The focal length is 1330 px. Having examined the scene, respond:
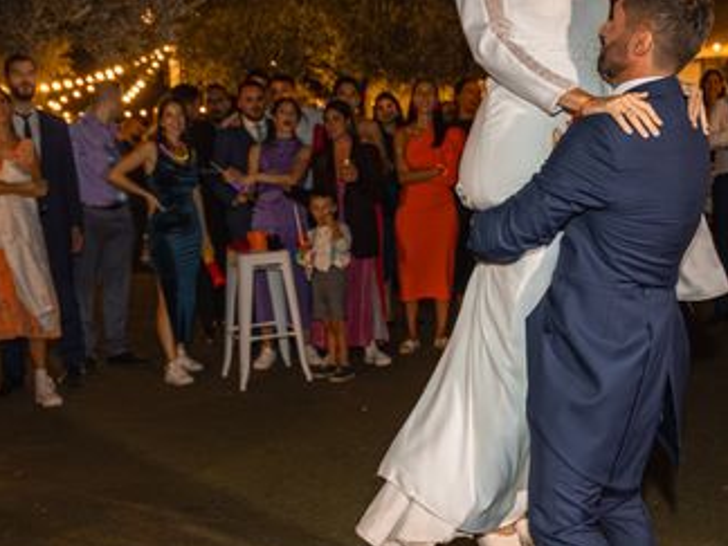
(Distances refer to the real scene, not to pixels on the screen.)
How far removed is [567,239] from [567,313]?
202mm

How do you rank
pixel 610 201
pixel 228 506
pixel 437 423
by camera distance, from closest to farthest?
pixel 610 201 → pixel 437 423 → pixel 228 506

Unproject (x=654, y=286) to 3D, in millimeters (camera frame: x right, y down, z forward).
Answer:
(760, 35, 3453)

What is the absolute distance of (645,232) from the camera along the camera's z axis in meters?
3.37

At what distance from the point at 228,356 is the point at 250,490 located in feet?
10.0

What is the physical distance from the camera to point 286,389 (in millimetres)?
8871

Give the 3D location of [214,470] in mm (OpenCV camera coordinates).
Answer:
(-757, 1003, 6770)

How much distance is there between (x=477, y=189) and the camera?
4017 millimetres

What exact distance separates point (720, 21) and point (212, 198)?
40.6ft

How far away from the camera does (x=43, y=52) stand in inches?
575

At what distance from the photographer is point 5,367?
9096 millimetres

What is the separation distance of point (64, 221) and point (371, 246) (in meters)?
2.22

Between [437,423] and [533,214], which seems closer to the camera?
[533,214]

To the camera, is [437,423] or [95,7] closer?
[437,423]

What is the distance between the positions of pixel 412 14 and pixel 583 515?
62.1 ft

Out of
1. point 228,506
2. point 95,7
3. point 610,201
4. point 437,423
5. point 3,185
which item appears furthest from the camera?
point 95,7

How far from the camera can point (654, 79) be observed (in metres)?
3.41

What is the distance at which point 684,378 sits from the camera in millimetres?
3690

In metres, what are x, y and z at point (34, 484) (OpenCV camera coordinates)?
(-1.63, 1.05, 6.63)

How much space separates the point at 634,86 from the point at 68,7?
1110 cm

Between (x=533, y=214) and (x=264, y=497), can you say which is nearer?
(x=533, y=214)

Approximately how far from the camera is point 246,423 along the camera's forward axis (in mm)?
7877

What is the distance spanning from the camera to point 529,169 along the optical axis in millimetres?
3990
